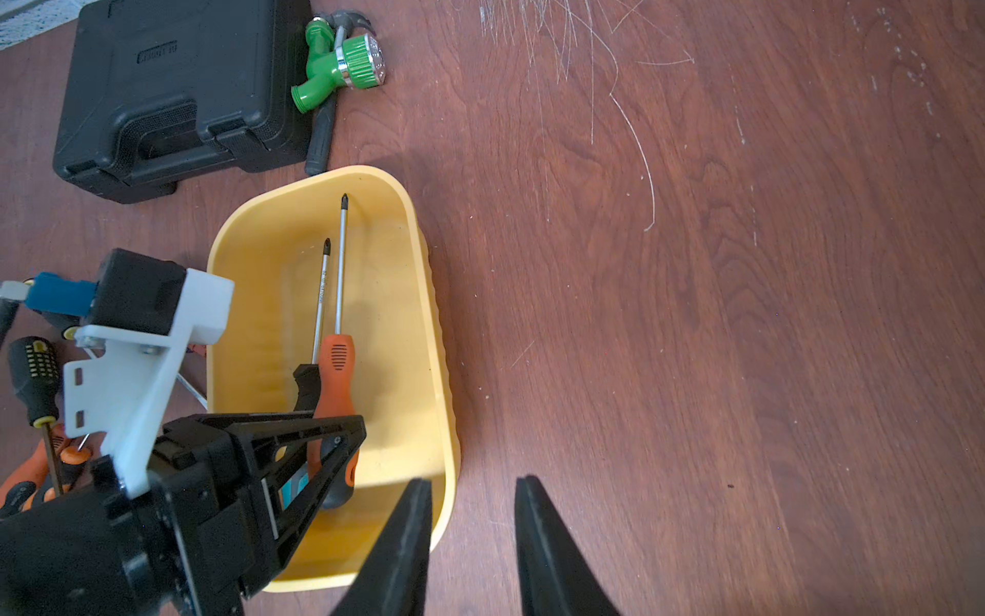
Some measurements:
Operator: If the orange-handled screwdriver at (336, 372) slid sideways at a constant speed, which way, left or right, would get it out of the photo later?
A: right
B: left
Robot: A
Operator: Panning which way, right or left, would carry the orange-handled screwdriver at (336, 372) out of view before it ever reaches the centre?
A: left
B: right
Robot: B
